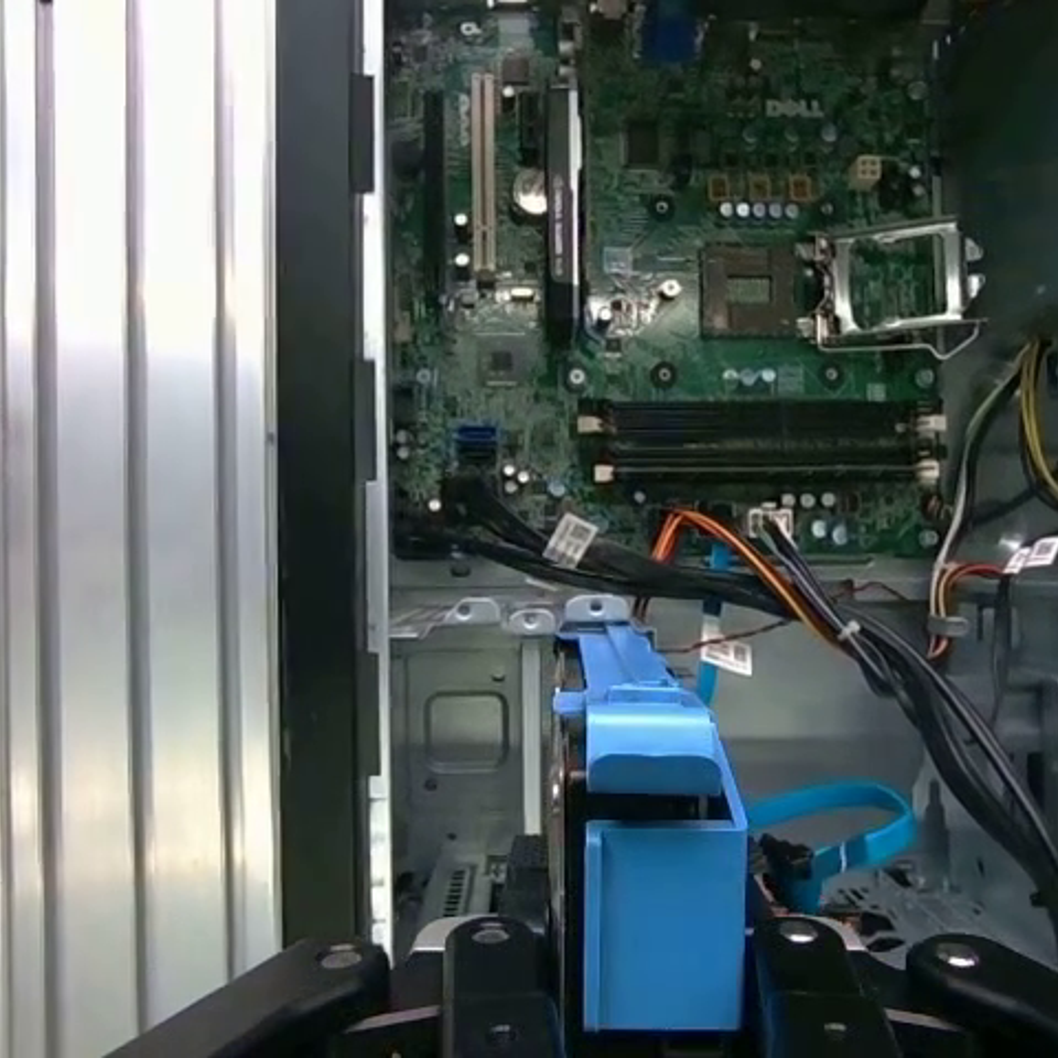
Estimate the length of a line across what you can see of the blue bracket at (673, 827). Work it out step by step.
Actual span ~ 2.0 cm
Edge pixels: (587, 835), (742, 821)
Span in the image = sqrt((742 - 587)**2 + (835 - 821)**2) = 156 px
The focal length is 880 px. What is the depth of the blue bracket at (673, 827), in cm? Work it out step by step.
Depth = focal length * actual span / span in the image = 880 * 2.0 / 156 = 11.3 cm
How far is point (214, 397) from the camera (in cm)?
39.5
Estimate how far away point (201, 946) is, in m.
0.388
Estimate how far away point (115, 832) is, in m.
0.387
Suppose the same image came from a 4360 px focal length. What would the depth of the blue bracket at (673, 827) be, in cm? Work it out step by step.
Depth = focal length * actual span / span in the image = 4360 * 2.0 / 156 = 55.9 cm
